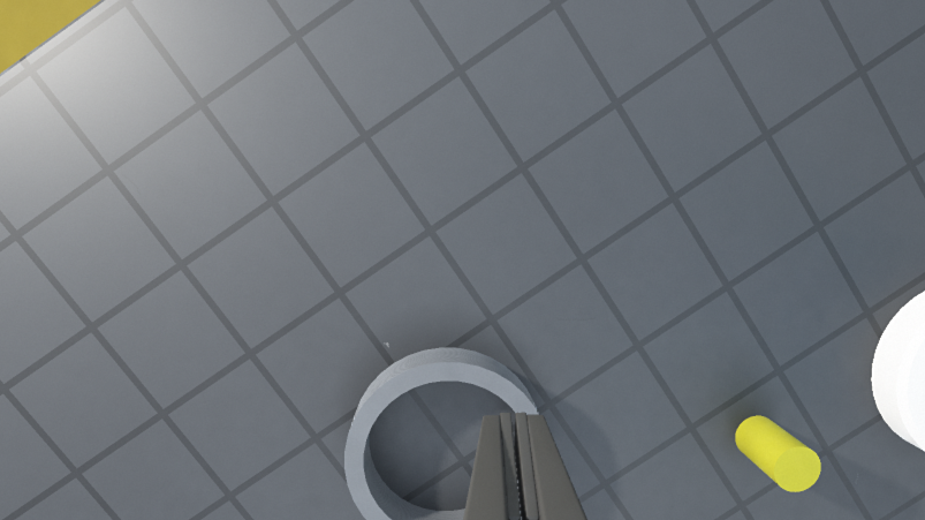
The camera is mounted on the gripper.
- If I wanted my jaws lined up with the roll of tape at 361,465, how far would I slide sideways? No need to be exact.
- 58 mm left
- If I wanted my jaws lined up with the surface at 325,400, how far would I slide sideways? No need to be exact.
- 78 mm left
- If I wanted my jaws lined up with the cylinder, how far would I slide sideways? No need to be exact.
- 129 mm right
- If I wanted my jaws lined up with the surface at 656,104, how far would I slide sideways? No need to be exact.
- 77 mm right
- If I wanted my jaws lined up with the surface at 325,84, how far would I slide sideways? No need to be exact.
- 72 mm left
